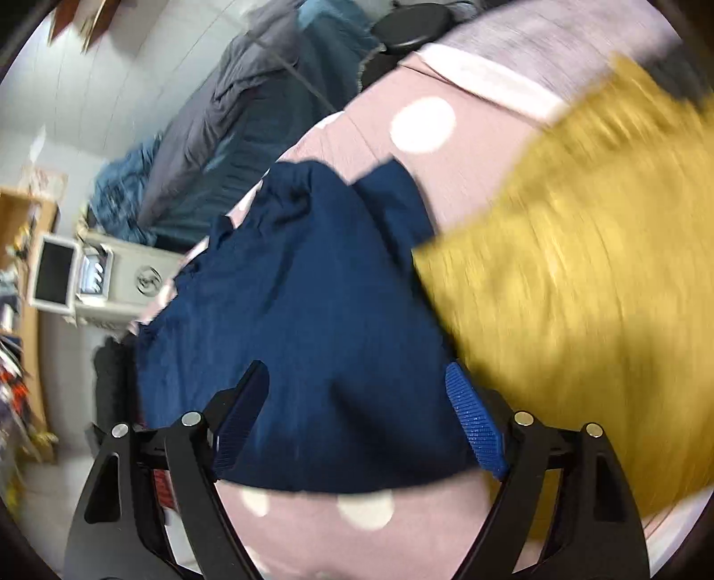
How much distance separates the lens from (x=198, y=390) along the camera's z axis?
26.1 cm

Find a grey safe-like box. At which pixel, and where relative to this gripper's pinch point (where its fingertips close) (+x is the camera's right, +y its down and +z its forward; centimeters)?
(134, 277), offset (-108.8, -10.1, 90.9)

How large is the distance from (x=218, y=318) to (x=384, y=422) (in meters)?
0.20

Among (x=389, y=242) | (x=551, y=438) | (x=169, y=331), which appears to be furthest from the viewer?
(x=169, y=331)

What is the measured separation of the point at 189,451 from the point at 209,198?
1407mm

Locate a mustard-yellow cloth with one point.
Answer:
(580, 290)

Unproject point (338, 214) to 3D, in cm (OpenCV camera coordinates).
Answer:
(-1.1, -5.4, 19.2)

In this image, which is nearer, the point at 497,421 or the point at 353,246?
the point at 497,421

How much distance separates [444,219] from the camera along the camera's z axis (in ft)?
0.70

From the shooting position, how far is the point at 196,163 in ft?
2.93

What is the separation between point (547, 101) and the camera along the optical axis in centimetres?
14.8

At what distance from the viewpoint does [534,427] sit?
0.06 m

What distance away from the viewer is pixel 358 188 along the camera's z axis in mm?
224

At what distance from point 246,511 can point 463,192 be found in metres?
0.51

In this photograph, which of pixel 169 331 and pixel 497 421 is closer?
pixel 497 421

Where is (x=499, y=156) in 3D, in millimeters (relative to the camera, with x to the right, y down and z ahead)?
(120, -110, 184)

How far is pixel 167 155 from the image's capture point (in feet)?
3.54

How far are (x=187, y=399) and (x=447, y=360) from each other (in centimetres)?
30.4

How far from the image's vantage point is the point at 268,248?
23.1cm
